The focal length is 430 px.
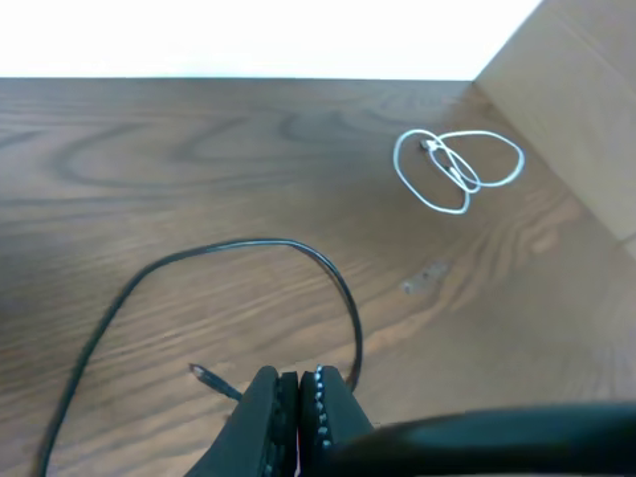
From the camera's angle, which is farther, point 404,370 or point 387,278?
point 387,278

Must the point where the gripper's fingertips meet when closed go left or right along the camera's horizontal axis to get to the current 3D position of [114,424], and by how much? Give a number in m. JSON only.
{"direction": "left", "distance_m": 0.116}

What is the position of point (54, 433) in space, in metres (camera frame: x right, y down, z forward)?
(-0.146, 0.109, 0.231)

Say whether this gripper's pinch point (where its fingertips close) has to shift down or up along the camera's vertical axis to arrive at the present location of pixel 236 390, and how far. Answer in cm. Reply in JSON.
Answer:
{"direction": "down", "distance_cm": 7.2}

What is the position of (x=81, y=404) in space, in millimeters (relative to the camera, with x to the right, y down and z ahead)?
(-140, 98, 246)

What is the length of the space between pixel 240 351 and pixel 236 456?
26.5 centimetres

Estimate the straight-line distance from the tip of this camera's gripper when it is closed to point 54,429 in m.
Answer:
0.21

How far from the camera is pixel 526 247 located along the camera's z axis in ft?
1.99

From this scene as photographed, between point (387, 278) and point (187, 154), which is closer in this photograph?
point (187, 154)

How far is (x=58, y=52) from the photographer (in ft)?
1.18

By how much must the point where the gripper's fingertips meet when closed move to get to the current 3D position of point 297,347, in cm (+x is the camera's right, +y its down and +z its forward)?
(-1.1, 5.2, 24.5)

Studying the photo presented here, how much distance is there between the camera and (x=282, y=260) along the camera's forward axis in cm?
38.3

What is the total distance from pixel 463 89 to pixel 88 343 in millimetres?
791

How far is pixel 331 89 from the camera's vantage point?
23.49 inches

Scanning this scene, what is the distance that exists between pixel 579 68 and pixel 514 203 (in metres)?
0.29

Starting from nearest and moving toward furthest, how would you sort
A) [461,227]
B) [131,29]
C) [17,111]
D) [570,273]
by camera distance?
[17,111] → [131,29] → [461,227] → [570,273]

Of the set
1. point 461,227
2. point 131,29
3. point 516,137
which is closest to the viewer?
point 131,29

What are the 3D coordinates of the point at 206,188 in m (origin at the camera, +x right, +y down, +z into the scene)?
(-0.102, -0.045, 0.386)

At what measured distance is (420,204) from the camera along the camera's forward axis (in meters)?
0.54

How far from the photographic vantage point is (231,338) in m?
0.32

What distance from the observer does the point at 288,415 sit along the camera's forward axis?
0.08 meters

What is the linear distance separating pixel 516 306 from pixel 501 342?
0.227 ft

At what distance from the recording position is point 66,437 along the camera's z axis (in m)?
0.23

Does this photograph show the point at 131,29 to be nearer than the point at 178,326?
No

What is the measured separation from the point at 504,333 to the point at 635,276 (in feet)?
1.33

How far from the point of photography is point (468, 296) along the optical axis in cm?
48.1

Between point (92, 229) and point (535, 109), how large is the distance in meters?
0.80
